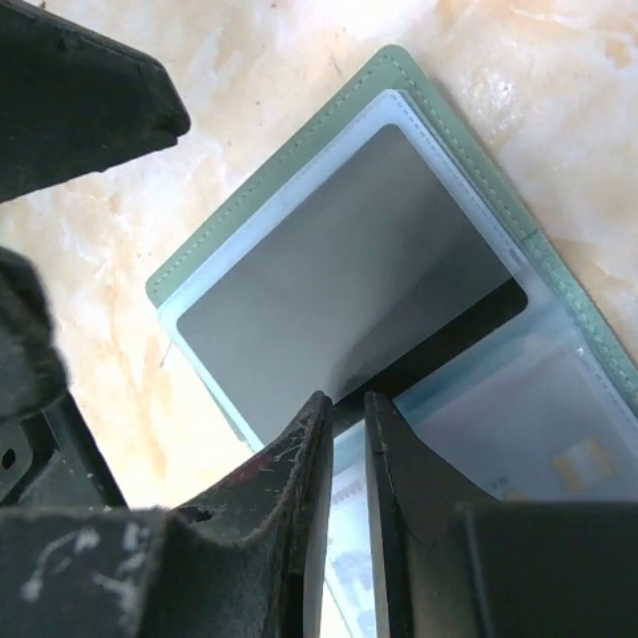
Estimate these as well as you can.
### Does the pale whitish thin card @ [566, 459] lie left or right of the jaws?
Aligning the TCP with the pale whitish thin card @ [566, 459] requires a shift to the right.

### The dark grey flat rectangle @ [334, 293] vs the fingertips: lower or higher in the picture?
In the picture, the dark grey flat rectangle @ [334, 293] appears higher than the fingertips.

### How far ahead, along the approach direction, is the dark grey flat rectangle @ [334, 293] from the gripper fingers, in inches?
The approach depth from the fingertips to the dark grey flat rectangle @ [334, 293] is about 1.1in.

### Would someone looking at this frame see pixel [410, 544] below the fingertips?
Yes.

